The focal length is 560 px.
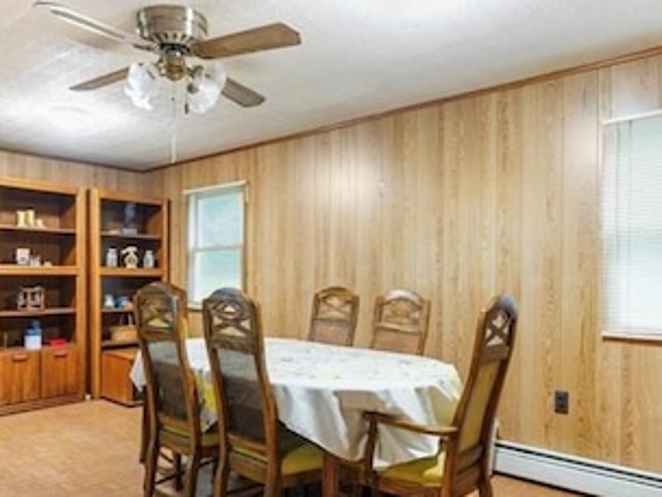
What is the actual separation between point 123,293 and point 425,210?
3.63 meters

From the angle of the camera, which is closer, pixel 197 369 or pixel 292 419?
pixel 292 419

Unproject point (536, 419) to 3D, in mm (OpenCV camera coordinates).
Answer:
(1207, 1022, 3274)

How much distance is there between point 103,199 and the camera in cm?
550

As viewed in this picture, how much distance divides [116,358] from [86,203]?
1.49m

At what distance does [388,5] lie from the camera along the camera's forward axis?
2510mm

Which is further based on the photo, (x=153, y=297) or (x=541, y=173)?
(x=541, y=173)

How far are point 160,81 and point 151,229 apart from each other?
3602 mm

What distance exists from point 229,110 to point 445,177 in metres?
1.58

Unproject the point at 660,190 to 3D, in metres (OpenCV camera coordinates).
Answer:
(1.67, -0.28, 2.94)

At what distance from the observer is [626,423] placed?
2959 mm

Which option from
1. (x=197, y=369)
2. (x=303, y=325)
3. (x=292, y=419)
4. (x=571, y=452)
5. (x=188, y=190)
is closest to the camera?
(x=292, y=419)

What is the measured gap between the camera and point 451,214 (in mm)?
3687

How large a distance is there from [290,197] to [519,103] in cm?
196

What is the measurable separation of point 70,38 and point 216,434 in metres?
2.04

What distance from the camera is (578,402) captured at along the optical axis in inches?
123

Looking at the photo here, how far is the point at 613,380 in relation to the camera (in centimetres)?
302

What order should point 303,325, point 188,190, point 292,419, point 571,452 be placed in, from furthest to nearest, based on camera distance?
point 188,190
point 303,325
point 571,452
point 292,419

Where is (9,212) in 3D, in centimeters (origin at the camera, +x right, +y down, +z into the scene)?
(-302, -32, 519)

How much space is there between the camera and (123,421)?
437 cm

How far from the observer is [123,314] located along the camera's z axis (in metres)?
5.77

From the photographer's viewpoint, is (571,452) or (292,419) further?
(571,452)

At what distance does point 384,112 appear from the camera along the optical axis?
4.05 m
